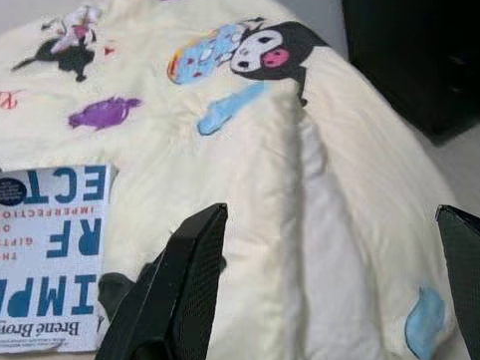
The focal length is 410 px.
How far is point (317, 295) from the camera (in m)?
0.362
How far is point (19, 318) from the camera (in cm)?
42.1
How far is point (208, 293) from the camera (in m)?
0.091
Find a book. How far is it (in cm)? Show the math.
Position in the image: (42, 242)
Opposite edges: (44, 169), (44, 350)
Size in pixels = 350 - 169 = 181 px
Real size ~ 18.9 cm
Depth = focal length * real size / size in pixels = 410 * 18.9 / 181 = 42.8 cm
